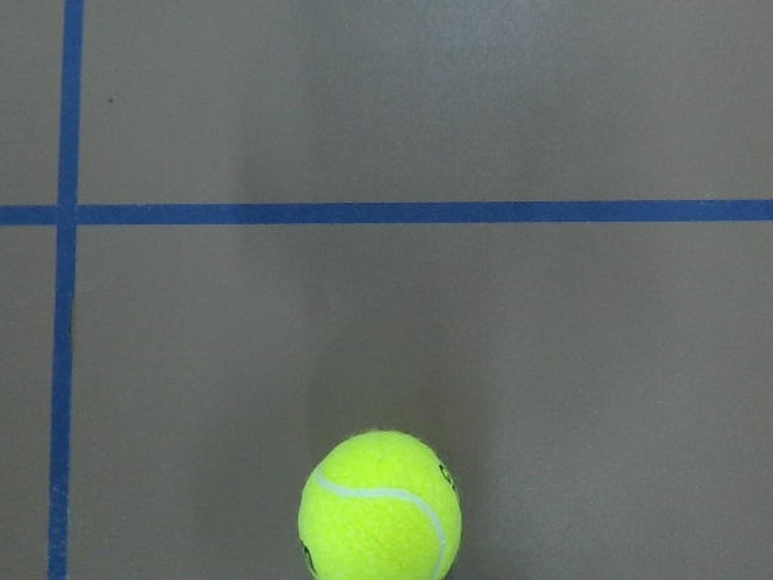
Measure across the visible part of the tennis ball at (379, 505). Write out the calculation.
Real size ≈ 6.4 cm
Opposite edges: (300, 505), (458, 505)
Apparent size = 458 - 300 = 158 px
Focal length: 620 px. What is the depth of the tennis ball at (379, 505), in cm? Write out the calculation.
Depth = focal length * real size / apparent size = 620 * 6.4 / 158 = 25.1 cm
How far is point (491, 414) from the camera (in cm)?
30.1
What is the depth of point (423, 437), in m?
0.302
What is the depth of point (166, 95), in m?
0.312
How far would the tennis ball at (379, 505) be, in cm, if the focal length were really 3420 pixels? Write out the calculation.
Depth = focal length * real size / apparent size = 3420 * 6.4 / 158 = 138.5 cm
